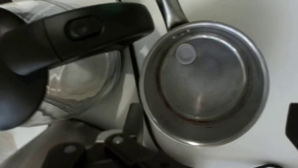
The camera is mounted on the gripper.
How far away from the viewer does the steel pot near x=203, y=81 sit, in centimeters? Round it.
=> 39 centimeters
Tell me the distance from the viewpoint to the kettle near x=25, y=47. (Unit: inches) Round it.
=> 9 inches
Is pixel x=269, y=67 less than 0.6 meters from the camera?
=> Yes
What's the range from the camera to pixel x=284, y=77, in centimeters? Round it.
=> 37 centimeters
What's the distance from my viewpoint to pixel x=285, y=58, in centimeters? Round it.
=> 36 centimeters
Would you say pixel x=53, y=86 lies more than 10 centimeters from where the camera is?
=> Yes
